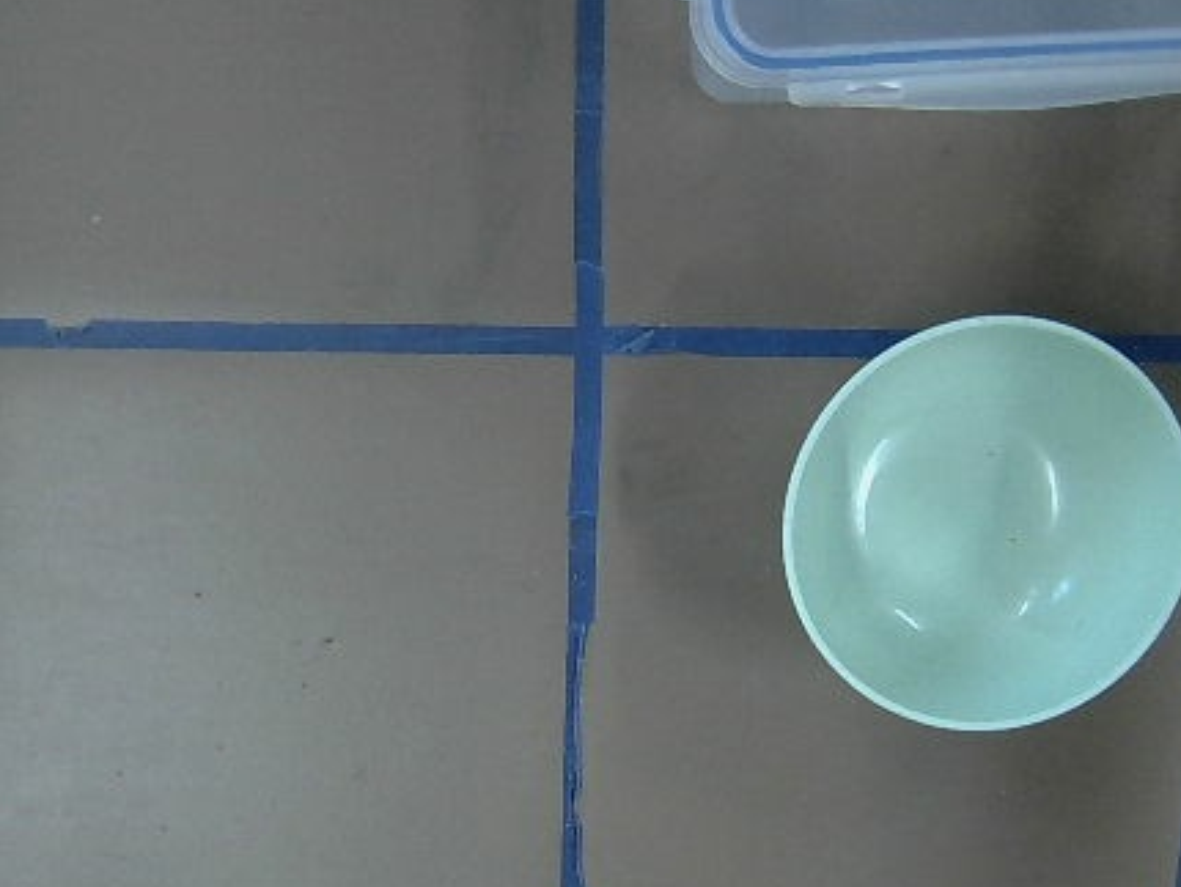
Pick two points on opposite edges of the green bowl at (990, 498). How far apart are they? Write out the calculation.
Physical size ~ 13.4 cm
Edges: (990, 317), (990, 729)
Size in the image = 729 - 317 = 412 px
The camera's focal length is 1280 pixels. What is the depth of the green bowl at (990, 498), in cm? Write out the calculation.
Distance from the camera = focal length * physical size / size in the image = 1280 * 13.4 / 412 = 41.6 cm
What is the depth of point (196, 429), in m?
0.456
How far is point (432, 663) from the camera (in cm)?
47.3
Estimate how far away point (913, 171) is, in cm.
44.4
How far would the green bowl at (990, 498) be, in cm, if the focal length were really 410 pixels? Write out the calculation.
Distance from the camera = focal length * physical size / size in the image = 410 * 13.4 / 412 = 13.3 cm
